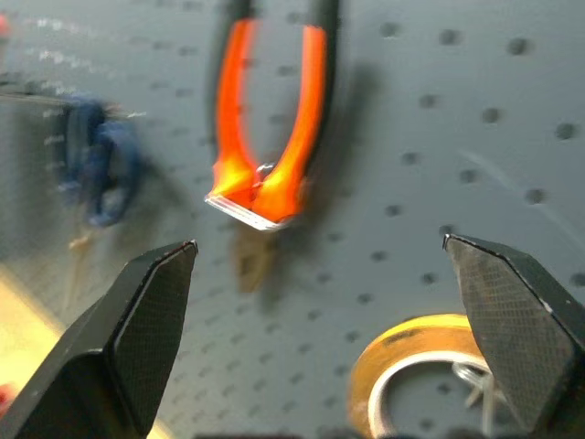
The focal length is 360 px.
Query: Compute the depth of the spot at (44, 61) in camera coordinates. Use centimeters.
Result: Approx. 31.1 cm
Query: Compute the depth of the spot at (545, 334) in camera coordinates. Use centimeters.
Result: Approx. 6.5 cm
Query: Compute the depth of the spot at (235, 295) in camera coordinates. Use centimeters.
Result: Approx. 23.4 cm
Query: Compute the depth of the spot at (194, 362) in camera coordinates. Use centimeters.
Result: Approx. 28.1 cm
